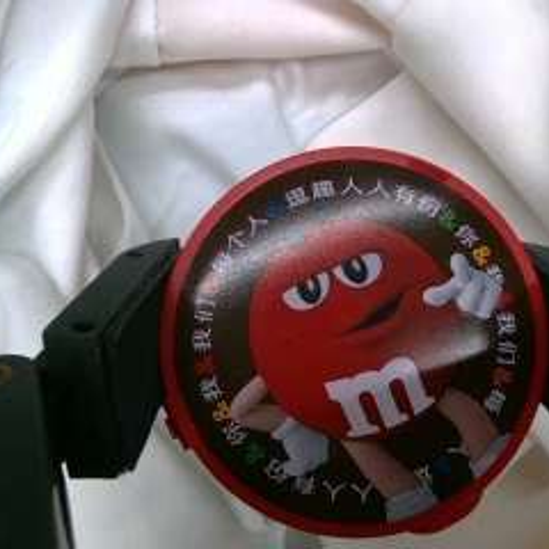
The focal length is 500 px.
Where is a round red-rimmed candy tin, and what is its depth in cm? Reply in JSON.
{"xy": [355, 341], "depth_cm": 7.2}
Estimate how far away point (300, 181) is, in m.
0.074
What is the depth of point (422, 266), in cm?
7.3
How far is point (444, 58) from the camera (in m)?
0.170
